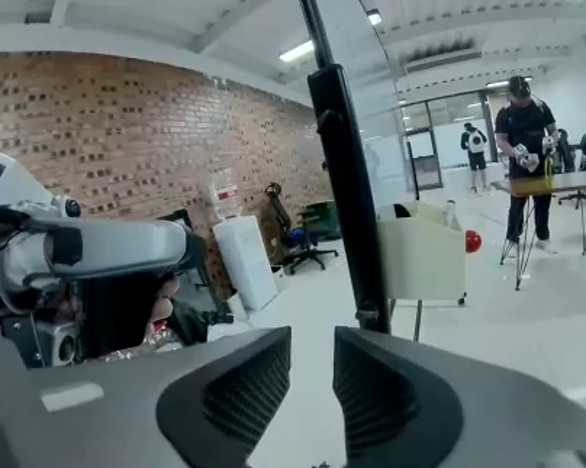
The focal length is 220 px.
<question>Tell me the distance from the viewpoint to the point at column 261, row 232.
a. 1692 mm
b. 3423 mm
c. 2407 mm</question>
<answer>c</answer>
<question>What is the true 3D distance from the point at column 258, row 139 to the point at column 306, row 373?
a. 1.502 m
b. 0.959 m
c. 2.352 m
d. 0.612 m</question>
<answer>c</answer>
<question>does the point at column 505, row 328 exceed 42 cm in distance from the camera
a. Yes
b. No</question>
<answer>a</answer>
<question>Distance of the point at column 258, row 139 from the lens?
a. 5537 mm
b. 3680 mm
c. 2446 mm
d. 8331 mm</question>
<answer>c</answer>
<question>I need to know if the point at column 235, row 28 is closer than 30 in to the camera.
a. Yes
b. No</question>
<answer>b</answer>
